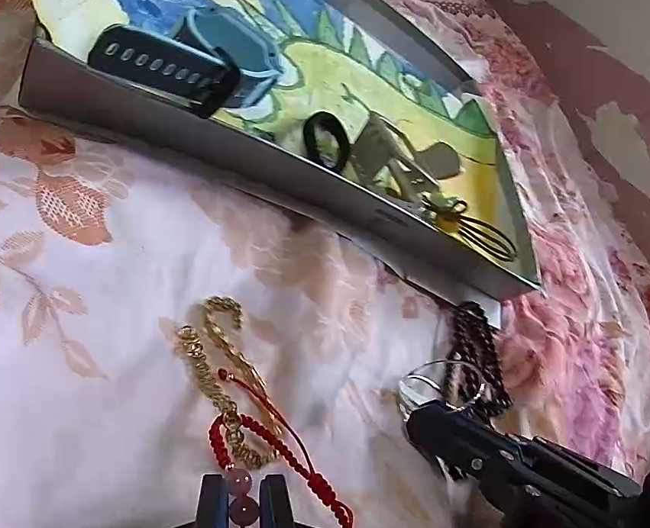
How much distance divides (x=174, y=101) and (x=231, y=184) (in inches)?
2.05

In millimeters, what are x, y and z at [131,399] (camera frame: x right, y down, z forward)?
(-59, 41, 132)

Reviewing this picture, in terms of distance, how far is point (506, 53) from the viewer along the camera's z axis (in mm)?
1213

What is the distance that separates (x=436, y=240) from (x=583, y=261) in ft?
0.999

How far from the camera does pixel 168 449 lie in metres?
0.129

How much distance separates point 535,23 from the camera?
1433 mm

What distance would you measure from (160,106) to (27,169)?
0.055 m

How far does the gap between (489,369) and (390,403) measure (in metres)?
0.112

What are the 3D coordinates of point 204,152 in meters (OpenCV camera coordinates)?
(-0.049, -0.049, 0.193)

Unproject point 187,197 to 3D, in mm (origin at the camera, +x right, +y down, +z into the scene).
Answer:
(-55, -29, 187)

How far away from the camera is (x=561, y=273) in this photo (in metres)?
0.415

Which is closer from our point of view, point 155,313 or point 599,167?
point 155,313

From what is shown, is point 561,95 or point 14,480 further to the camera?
point 561,95

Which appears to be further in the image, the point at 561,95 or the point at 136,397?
the point at 561,95

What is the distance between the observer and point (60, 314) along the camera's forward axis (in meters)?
0.129

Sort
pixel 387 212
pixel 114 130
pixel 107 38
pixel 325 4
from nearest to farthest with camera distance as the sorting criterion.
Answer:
pixel 107 38 < pixel 114 130 < pixel 387 212 < pixel 325 4

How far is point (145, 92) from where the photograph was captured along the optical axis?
0.158 metres

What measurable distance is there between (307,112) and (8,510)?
25.2 cm

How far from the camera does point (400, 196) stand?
25.8cm

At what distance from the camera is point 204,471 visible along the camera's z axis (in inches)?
5.22

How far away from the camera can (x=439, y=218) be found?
11.86 inches

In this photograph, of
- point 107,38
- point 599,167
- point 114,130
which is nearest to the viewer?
point 107,38

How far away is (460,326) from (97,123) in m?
0.238
